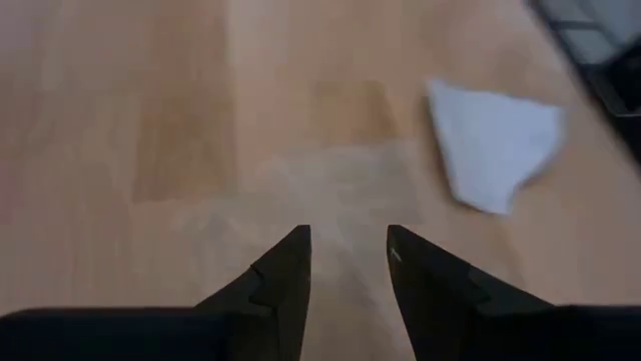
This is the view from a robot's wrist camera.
The distance between the lens and the point at (306, 49) is 18.8 centimetres.
The point at (429, 152) appears at a camera distance of 17.2 centimetres.
The distance of the point at (392, 159) from the point at (429, 152) is about 2.3 centimetres.
Along the camera's viewing axis, the point at (415, 205) is 15.6 centimetres out.
Measured from the camera, the point at (392, 159) is 16.5 centimetres away.
